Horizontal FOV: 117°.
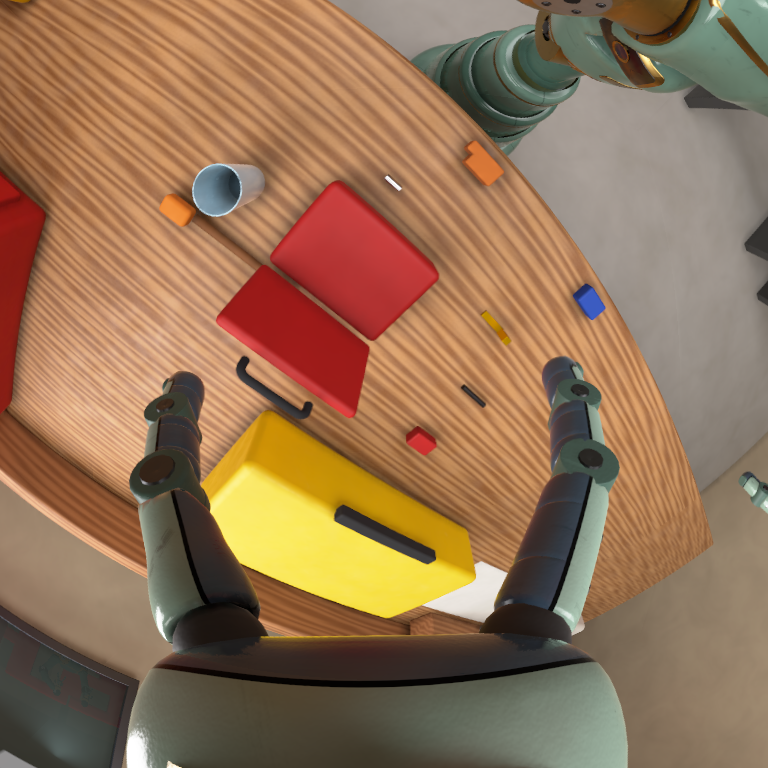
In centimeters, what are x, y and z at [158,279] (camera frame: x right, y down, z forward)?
(-42.0, -19.5, 59.7)

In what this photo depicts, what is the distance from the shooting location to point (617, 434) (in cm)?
84.1

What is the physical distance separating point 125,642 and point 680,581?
12.853 ft

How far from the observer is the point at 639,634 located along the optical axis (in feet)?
7.20

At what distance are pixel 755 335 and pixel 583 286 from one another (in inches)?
92.07

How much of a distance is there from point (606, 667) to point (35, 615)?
3.98 m

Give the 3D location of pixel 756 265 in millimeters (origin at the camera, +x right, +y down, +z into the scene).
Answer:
(2207, -702, 1368)

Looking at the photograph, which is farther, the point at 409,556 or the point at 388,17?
the point at 388,17

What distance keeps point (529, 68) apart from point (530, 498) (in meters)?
1.00

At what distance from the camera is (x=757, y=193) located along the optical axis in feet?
3.73

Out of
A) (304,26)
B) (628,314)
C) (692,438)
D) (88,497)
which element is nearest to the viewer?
(304,26)

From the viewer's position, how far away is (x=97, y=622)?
44.73 inches

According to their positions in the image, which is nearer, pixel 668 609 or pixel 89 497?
pixel 89 497

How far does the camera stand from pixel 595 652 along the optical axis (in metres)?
2.39

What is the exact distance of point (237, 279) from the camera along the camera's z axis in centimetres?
61.0

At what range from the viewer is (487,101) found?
0.61m

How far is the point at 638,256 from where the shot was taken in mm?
1410

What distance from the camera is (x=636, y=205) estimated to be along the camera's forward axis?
1.28 meters

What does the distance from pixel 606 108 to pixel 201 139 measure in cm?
152.1

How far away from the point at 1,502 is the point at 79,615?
665 millimetres

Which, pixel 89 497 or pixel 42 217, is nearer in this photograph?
pixel 42 217

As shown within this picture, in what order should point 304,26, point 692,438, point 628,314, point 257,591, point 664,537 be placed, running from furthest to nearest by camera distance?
point 692,438 → point 628,314 → point 664,537 → point 257,591 → point 304,26

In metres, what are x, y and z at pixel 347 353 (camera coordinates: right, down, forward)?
(-0.054, -0.045, 0.551)
